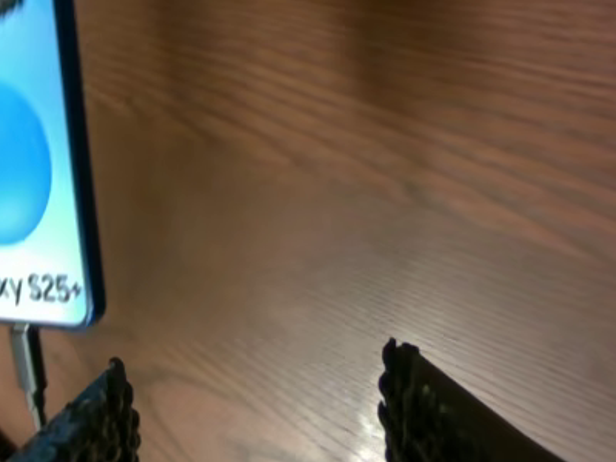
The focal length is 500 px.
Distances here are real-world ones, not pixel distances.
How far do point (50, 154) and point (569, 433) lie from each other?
0.934 ft

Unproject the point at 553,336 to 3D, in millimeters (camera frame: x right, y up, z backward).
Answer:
(128, -56, -284)

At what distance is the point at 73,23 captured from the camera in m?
0.138

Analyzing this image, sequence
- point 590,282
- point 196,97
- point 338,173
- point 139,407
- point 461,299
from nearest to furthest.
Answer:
point 590,282, point 461,299, point 338,173, point 196,97, point 139,407

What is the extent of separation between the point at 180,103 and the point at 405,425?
1.170 ft

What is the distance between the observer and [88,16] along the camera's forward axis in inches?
17.67

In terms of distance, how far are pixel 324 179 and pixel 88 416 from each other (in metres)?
0.279

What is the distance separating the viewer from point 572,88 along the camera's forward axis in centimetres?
27.7

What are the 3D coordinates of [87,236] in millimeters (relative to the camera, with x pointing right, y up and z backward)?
(-67, -2, -144)

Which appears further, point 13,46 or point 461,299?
point 461,299

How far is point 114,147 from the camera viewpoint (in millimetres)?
434

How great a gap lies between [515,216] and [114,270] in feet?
1.068

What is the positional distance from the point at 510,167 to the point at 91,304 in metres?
0.235

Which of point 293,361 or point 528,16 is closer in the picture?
point 528,16

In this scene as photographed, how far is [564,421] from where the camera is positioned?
282 millimetres

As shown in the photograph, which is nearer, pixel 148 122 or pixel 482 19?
pixel 482 19

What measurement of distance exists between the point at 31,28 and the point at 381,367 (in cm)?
27.0

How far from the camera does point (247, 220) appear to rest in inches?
14.53

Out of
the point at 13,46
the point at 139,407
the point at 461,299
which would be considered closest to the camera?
the point at 13,46

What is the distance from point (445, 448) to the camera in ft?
0.252

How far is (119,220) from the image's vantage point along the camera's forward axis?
0.432 meters

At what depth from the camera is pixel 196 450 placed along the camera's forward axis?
395 millimetres

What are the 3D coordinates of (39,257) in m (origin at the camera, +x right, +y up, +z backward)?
(-0.085, -0.009, -0.148)
